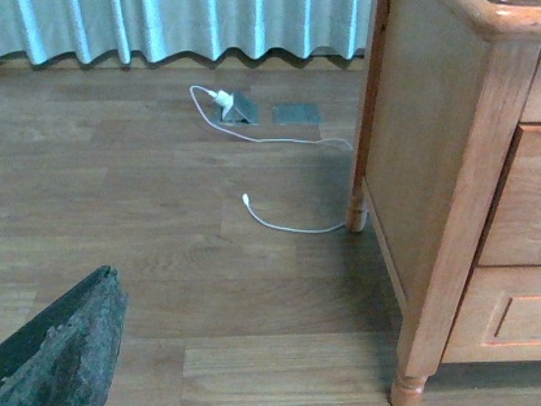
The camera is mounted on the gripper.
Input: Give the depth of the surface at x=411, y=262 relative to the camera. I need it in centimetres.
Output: 58.4
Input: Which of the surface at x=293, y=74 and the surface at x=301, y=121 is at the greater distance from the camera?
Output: surface at x=293, y=74
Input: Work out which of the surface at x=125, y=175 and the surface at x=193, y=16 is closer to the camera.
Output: surface at x=125, y=175
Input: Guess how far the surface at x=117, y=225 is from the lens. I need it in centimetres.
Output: 96.3
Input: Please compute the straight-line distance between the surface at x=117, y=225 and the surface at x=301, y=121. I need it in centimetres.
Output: 56.5
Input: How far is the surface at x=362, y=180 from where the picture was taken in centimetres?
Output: 88.7
